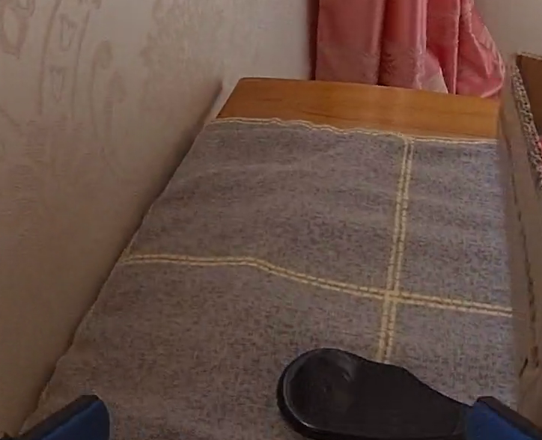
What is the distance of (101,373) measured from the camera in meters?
0.234

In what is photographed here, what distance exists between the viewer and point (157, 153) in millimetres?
354

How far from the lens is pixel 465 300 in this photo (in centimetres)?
26.5

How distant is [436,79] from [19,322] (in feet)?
3.186

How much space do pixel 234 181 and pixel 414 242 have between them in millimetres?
113

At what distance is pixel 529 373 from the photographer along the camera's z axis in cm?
19.5

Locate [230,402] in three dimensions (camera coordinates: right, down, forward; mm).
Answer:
(-17, 75, 220)

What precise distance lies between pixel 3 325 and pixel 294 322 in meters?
0.129

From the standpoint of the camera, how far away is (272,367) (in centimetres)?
23.3

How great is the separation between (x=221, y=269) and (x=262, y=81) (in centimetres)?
23.1

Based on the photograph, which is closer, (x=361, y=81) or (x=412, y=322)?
(x=412, y=322)

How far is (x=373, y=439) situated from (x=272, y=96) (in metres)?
0.303

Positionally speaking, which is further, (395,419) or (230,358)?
(230,358)

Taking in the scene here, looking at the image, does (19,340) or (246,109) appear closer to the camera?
(19,340)

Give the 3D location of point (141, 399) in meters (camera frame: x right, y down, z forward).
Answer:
(-0.055, 0.075, 0.221)

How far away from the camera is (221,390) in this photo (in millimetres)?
225

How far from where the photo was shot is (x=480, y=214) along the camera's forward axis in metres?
0.311

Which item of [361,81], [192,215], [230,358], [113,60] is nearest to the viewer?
[230,358]

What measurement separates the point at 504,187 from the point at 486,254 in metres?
0.051

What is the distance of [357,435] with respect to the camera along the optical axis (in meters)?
0.201

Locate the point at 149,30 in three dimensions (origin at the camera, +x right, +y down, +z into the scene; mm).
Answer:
(-73, -115, 318)

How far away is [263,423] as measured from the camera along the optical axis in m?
0.214

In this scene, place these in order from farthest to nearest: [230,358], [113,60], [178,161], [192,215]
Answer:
[178,161] > [192,215] > [113,60] > [230,358]
